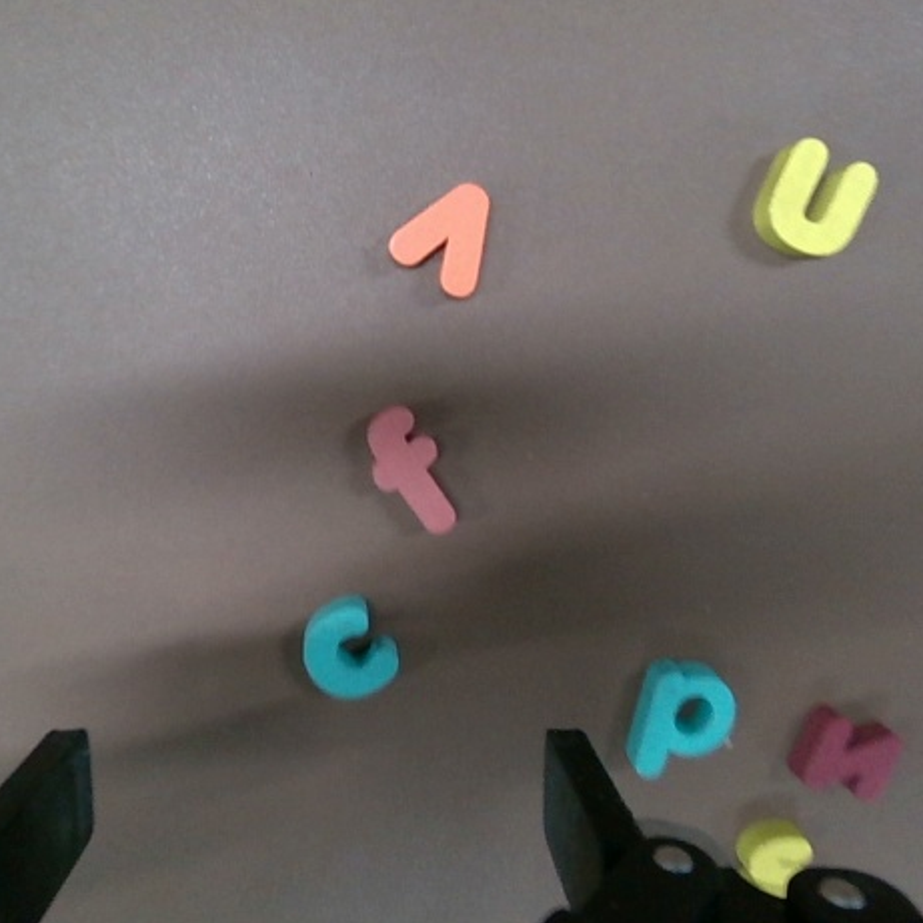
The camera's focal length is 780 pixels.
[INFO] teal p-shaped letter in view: Yes
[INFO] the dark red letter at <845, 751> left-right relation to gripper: Right
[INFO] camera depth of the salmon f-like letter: 19 cm
